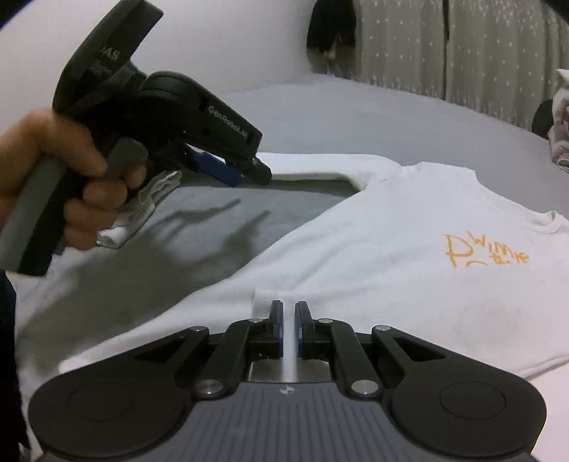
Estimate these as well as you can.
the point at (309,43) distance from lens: 195.6 cm
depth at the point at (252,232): 21.5 cm
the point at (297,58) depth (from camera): 202.0 cm
